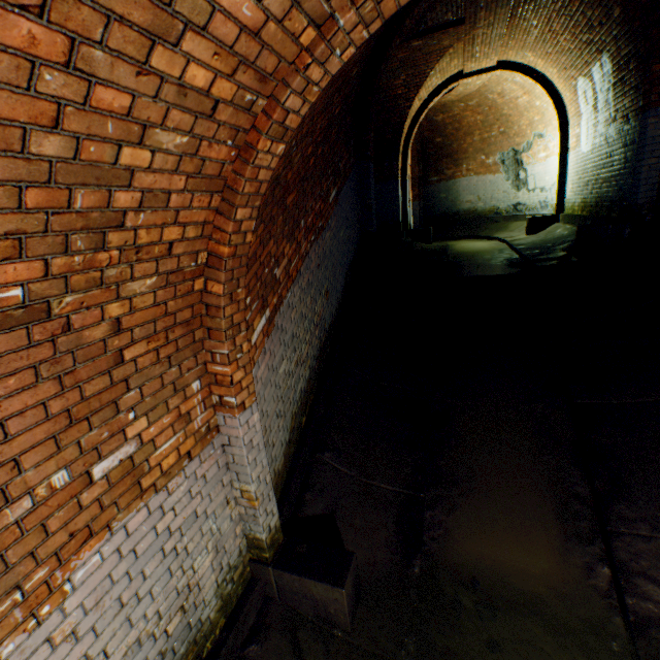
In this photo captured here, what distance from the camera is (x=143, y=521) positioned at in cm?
204

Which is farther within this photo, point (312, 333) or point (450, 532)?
point (312, 333)

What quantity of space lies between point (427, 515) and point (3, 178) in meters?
4.23

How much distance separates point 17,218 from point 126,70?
608mm

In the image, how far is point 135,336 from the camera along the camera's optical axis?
1837 millimetres

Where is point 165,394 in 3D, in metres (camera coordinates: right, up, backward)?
(-1.06, -0.42, -2.13)

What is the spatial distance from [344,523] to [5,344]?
3458 millimetres

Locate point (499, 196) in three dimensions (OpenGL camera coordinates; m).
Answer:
(6.65, 5.23, -12.93)

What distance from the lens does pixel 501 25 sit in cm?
690

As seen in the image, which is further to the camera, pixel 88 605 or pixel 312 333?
pixel 312 333

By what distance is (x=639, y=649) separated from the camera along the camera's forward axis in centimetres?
257

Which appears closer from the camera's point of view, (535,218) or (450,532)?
(450,532)

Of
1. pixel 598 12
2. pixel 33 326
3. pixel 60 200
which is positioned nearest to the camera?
pixel 60 200

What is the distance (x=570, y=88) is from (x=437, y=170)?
645 cm

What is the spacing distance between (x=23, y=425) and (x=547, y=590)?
4.15 metres

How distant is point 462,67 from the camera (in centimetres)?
905

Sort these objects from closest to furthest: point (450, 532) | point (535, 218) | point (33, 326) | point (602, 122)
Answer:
1. point (33, 326)
2. point (450, 532)
3. point (602, 122)
4. point (535, 218)

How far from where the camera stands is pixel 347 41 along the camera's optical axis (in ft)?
5.27

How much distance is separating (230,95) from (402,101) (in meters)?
9.68

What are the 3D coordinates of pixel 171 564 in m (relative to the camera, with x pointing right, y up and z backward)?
(-1.08, -1.60, -2.25)

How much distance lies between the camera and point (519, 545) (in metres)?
3.29

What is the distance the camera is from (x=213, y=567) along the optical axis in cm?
265

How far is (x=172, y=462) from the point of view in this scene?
223cm
